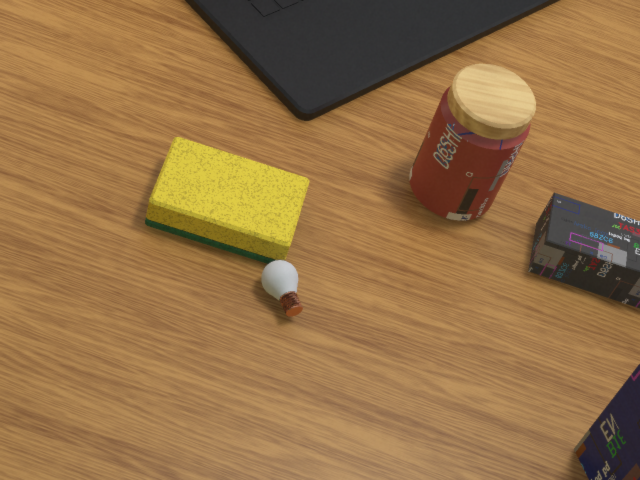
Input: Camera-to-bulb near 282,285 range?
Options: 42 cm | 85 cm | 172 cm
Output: 85 cm
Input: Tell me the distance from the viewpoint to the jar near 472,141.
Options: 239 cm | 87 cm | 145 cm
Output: 87 cm
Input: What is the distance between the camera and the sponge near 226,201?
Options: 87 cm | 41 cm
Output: 87 cm
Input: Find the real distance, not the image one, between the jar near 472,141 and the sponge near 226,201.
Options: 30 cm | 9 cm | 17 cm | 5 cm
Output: 17 cm
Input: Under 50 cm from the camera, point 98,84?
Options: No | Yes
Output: No
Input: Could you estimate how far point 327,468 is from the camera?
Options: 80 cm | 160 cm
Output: 80 cm
